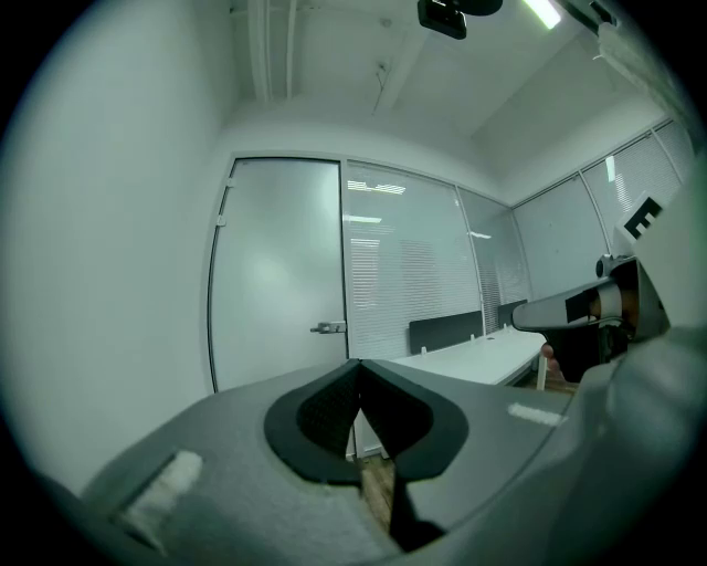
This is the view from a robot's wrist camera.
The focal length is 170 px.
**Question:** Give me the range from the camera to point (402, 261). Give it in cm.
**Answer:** 117cm

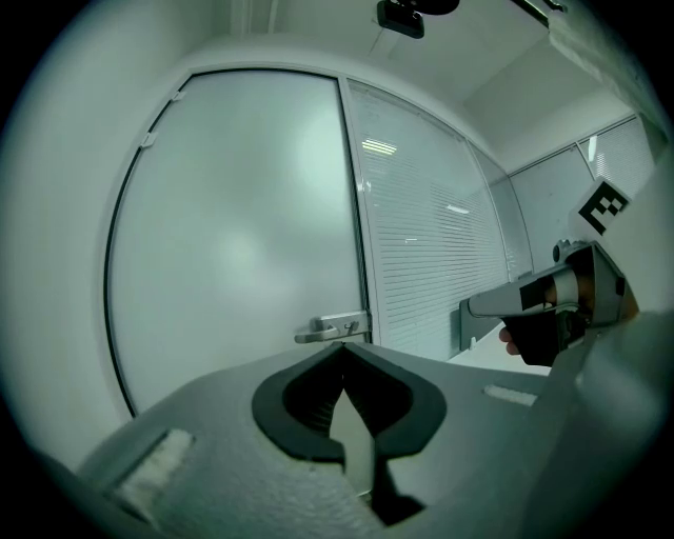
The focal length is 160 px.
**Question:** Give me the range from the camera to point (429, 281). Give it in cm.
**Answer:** 58cm

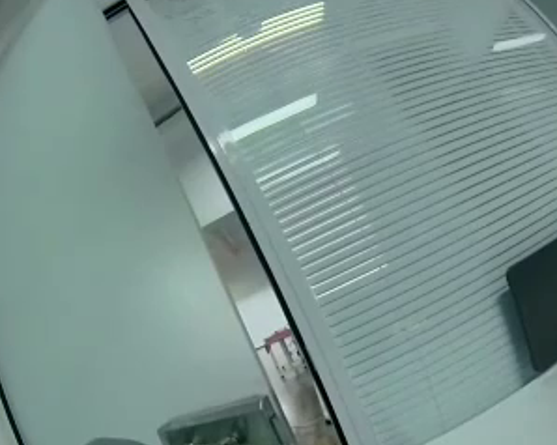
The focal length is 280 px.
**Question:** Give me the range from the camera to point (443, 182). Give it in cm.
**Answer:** 59cm

